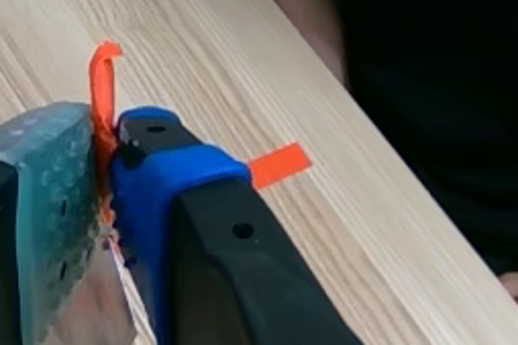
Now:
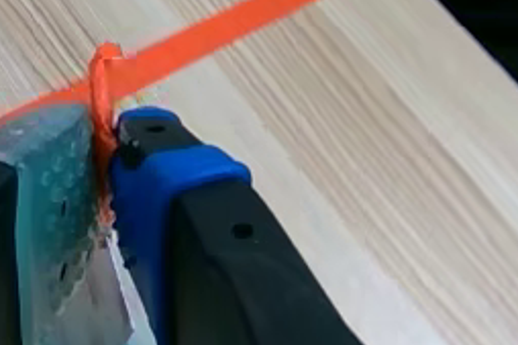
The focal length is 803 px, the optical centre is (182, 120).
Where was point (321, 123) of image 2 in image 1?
hidden
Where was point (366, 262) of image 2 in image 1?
out of view
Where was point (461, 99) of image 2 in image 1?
[427, 267]
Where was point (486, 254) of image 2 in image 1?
out of view
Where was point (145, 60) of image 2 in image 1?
hidden
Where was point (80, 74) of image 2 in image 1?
hidden
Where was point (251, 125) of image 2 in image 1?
hidden
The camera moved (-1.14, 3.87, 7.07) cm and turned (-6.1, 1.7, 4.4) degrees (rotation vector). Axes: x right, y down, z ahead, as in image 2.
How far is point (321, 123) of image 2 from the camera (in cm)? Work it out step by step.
Match in image 1: hidden, so can't triangulate
Depth by eye: about 41.9 cm
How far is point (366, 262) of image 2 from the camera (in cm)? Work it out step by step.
Match in image 1: out of view, so can't triangulate
Depth by eye: about 38.6 cm
